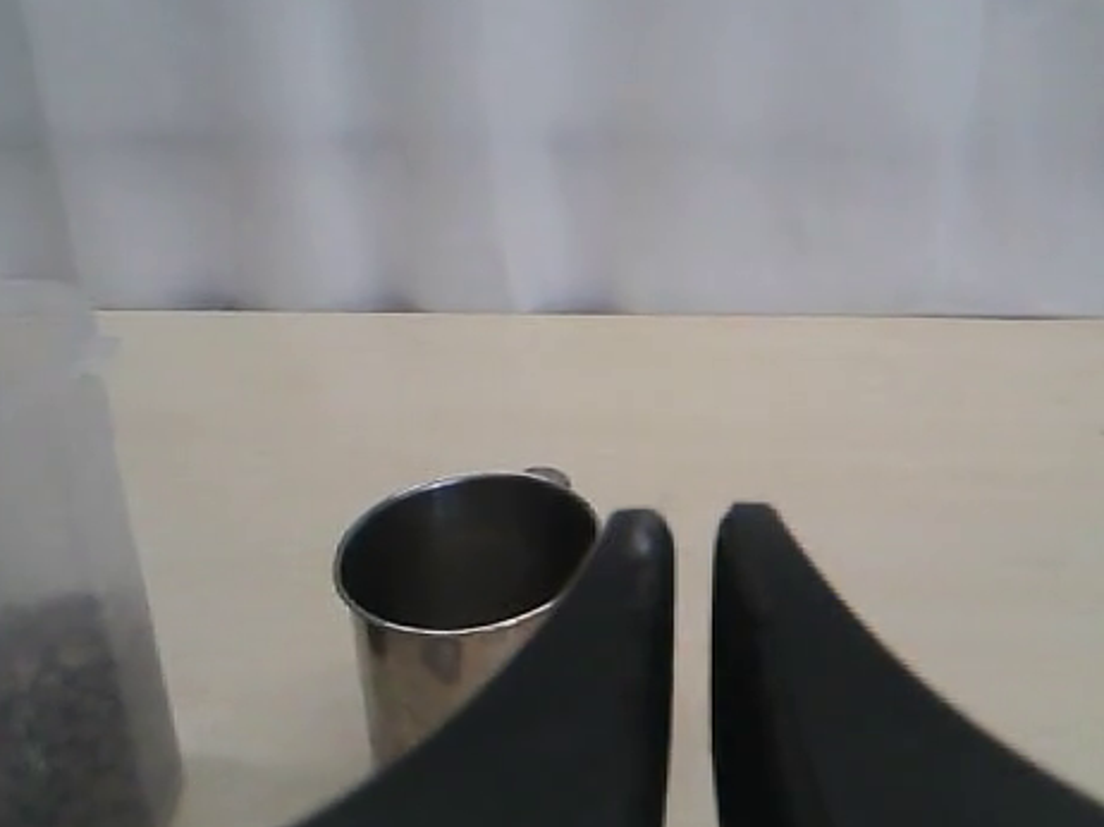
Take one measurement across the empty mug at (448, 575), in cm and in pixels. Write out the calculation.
Actual size ≈ 8.6 cm
Opposite edges: (359, 660), (555, 474)
Apparent size = sqrt((555 - 359)^2 + (660 - 474)^2) = 270 px
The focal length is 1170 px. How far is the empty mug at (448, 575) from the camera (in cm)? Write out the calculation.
Distance from the camera = focal length * actual size / apparent size = 1170 * 8.6 / 270 = 37.3 cm
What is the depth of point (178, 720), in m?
0.432
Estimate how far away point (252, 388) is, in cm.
67.7
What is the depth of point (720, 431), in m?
0.626
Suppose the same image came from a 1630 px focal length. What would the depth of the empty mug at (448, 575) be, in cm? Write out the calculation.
Distance from the camera = focal length * actual size / apparent size = 1630 * 8.6 / 270 = 51.9 cm
